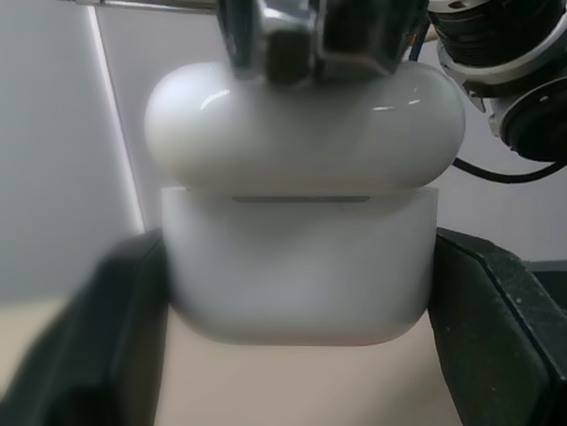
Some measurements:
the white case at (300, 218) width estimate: 4.7 cm
